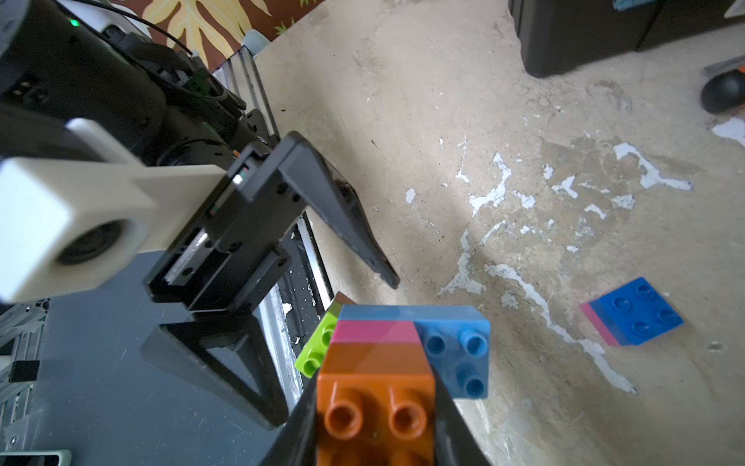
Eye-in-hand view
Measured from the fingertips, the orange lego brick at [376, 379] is 3 centimeters away.
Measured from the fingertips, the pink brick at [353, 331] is 2 centimeters away.
